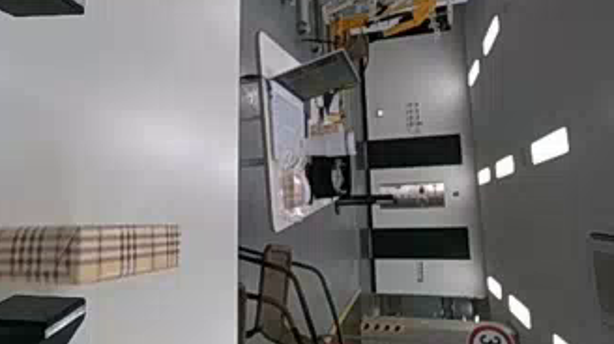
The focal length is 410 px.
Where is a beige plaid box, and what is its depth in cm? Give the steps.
Position in the image: (77, 253)
Edges: (56, 226), (57, 282)
Size in the image = √((57 − 56)² + (282 − 226)²) = 56 px
Real size ≈ 2.9 cm
Depth = focal length × real size / size in the image = 410 × 2.9 / 56 = 21.2 cm
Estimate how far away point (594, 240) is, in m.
3.652
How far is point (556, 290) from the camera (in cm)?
479.1
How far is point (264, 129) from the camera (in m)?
1.183
